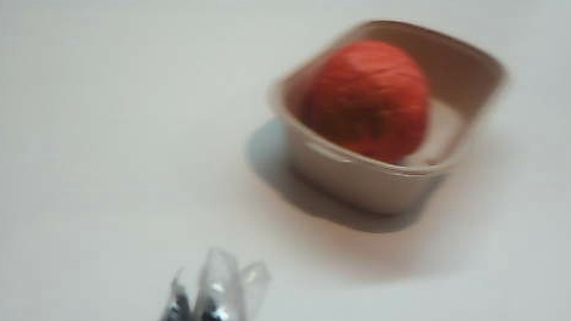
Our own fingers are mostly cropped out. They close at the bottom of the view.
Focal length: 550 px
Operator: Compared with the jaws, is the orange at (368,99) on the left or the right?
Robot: right
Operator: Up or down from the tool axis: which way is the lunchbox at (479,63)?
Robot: down
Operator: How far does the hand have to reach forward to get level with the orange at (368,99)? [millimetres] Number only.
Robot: 208
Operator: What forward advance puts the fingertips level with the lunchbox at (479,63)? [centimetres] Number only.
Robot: 30.1
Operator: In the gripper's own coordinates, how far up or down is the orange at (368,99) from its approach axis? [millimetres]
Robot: down by 73
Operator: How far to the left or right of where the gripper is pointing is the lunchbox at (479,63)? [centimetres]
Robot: right by 17.6
